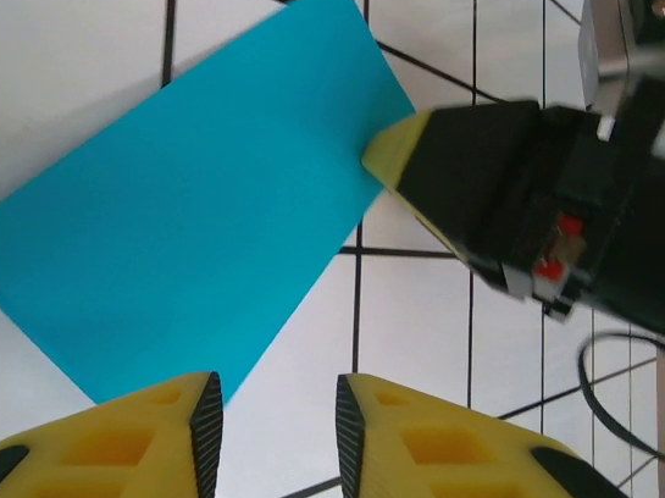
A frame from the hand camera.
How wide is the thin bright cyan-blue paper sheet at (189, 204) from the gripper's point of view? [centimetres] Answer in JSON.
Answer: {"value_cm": 9.7}
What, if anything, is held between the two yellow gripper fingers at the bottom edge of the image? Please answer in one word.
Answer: Nothing
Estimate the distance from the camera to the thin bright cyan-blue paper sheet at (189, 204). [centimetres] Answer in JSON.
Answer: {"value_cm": 16.4}
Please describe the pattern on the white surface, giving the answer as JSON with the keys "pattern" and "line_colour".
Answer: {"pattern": "grid", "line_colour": "black"}
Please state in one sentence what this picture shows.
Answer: A flat blue sheet lies on a white surface marked with black lines, with two yellow gripper fingers in the foreground and a dark mechanical device with a yellow tip reaching over the sheet from the right.
